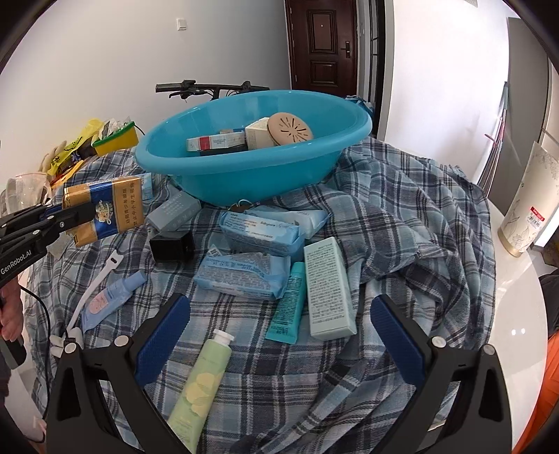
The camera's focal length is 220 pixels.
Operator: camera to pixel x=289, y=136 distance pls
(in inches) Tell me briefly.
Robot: Relative to the camera, pixel x=289, y=136 sits at a depth of 11.7 in.
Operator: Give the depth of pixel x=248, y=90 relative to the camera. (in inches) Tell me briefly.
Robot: The depth of pixel x=248, y=90 is 29.2 in.
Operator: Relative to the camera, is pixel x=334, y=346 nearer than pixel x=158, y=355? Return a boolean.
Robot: false
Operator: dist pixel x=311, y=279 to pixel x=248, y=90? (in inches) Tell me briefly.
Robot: The distance from pixel x=311, y=279 to pixel x=248, y=90 is 34.1 in.
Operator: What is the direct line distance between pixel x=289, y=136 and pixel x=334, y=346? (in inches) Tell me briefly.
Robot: The straight-line distance between pixel x=289, y=136 and pixel x=334, y=346 is 11.0 in.
